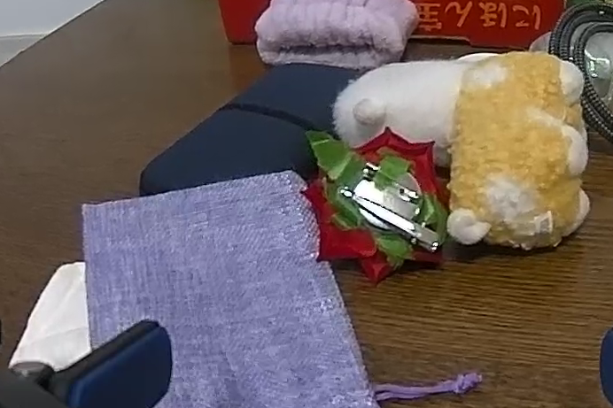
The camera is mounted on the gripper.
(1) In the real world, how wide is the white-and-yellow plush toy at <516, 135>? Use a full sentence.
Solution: To grasp the white-and-yellow plush toy at <516, 135>, the gripper must open about 5.6 cm.
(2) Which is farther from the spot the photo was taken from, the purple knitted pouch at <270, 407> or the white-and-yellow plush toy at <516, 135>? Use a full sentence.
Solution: Between the purple knitted pouch at <270, 407> and the white-and-yellow plush toy at <516, 135>, the more distant from the lens is the white-and-yellow plush toy.
